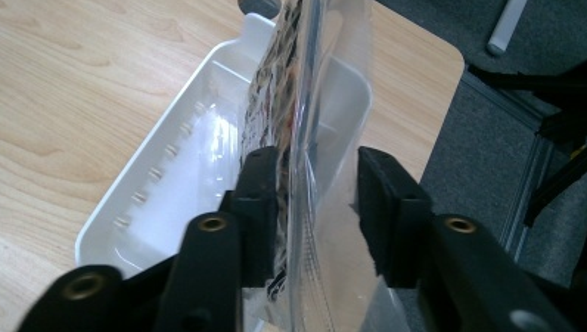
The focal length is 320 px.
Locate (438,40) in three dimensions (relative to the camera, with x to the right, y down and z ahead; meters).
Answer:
(0.178, -0.154, 0.392)

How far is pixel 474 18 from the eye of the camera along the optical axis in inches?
47.10

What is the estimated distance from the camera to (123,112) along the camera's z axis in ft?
1.005

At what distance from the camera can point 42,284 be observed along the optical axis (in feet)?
0.866

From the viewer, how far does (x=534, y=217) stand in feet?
3.494

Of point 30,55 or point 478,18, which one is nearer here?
point 30,55

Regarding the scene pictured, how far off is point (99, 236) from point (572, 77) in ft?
4.362

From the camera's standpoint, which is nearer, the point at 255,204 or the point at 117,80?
the point at 255,204

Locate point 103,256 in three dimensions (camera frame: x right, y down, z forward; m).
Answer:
(-0.155, 0.074, 0.259)

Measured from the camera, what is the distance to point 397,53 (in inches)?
14.81

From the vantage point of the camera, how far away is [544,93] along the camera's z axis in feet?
3.576

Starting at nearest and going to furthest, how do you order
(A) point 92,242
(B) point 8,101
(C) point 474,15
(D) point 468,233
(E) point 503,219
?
1. (D) point 468,233
2. (A) point 92,242
3. (B) point 8,101
4. (E) point 503,219
5. (C) point 474,15

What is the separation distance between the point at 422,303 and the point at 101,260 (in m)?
0.262

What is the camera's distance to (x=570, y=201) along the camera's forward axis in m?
1.116

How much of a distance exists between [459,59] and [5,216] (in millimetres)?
498

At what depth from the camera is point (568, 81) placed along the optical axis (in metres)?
0.967

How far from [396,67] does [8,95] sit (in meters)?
0.396

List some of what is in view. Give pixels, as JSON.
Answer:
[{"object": "packet", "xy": [306, 118]}]
